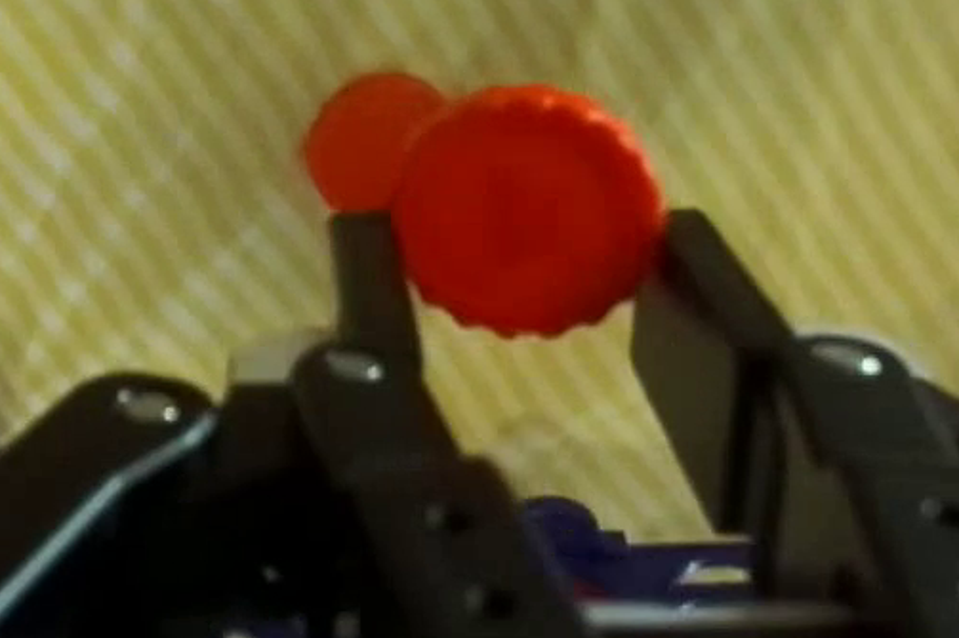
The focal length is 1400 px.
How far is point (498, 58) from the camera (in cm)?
26.5
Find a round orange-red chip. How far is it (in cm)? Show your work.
Pixel: (527, 210)
Edge pixels: (402, 179), (655, 243)
Span in pixels = sqrt((655 - 402)^2 + (243 - 179)^2) = 261 px
Real span ≈ 2.9 cm
Depth = focal length * real span / span in pixels = 1400 * 2.9 / 261 = 15.6 cm
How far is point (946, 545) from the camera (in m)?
0.095
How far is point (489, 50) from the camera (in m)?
0.265
